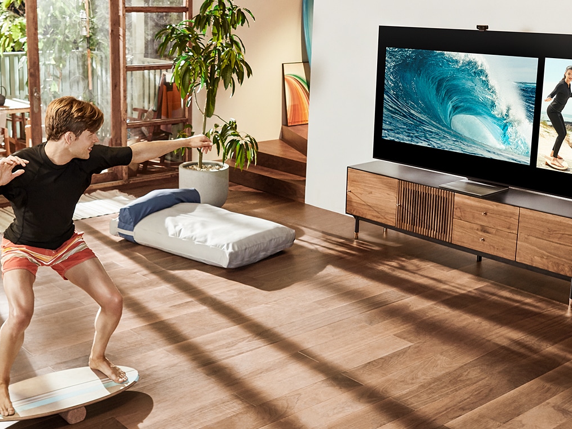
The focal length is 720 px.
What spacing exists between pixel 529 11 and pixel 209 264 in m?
2.61

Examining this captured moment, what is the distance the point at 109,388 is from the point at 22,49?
4.58 metres

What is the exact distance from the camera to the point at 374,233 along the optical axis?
219 inches

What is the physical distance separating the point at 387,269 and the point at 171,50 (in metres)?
2.73

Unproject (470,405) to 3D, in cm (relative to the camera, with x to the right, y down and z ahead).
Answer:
(80, 82, 312)

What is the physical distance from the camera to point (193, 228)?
16.0 feet

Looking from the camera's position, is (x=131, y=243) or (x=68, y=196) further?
(x=131, y=243)

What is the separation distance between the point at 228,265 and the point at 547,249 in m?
1.94

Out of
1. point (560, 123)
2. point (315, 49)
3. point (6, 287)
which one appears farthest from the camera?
point (315, 49)

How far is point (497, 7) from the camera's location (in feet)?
15.5

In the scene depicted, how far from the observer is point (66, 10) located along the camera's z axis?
20.3 ft

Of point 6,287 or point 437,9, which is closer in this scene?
point 6,287

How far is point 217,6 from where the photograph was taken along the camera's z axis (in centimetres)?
600

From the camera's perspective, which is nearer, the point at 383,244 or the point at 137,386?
the point at 137,386

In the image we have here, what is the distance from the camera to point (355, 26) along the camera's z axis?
18.7 feet

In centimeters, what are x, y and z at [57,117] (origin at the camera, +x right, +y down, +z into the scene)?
(-90, -38, 281)

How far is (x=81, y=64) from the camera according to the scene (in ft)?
21.0

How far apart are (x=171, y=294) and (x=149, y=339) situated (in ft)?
2.04

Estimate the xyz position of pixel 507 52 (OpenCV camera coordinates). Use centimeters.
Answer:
(136, -100, 445)

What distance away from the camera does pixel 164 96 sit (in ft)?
22.9

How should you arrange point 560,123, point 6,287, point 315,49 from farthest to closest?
point 315,49
point 560,123
point 6,287

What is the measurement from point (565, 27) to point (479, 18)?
63 centimetres

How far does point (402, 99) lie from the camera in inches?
202
